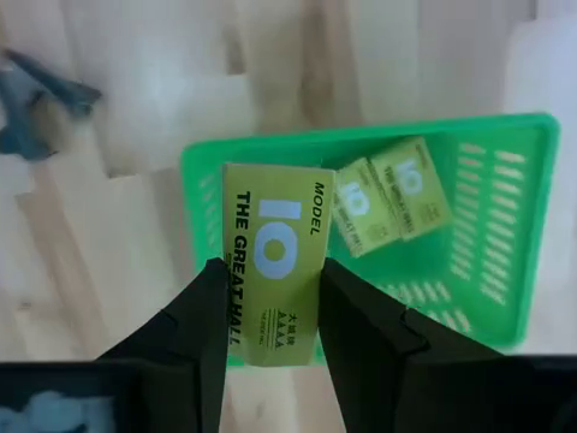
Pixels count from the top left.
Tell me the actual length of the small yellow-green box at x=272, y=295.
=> Probably 1.9 inches.
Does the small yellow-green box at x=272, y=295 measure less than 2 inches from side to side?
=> yes
